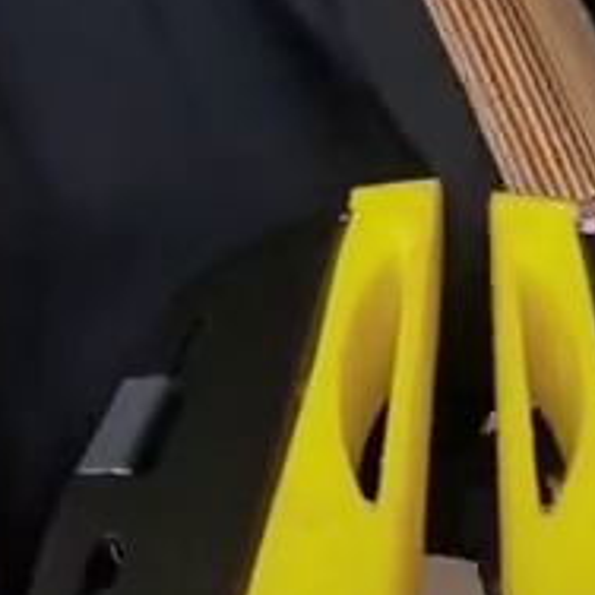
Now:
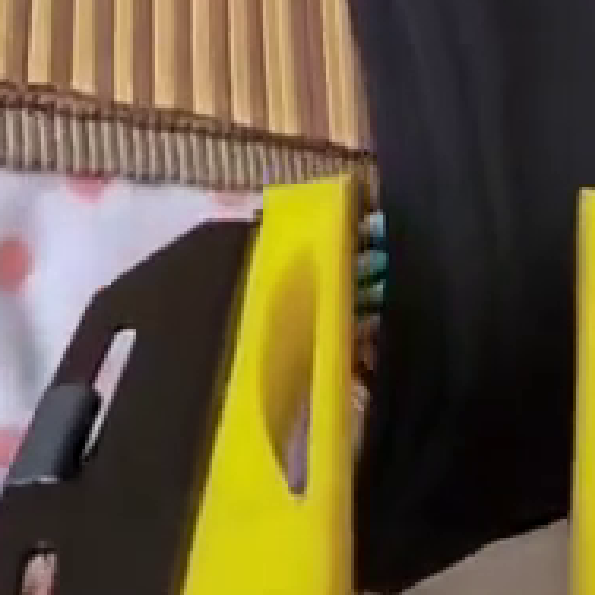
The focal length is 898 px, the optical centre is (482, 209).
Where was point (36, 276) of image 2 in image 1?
out of view
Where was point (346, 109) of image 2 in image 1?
out of view
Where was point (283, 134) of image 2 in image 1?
out of view
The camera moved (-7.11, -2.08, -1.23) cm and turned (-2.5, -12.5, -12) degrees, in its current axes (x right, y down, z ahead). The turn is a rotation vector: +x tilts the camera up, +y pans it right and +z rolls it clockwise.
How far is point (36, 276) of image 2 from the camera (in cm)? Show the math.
Match in image 1: out of view, so can't triangulate
Depth ≈ 15.6 cm
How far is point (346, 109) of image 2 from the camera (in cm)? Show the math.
Match in image 1: out of view, so can't triangulate
Depth ≈ 22.2 cm
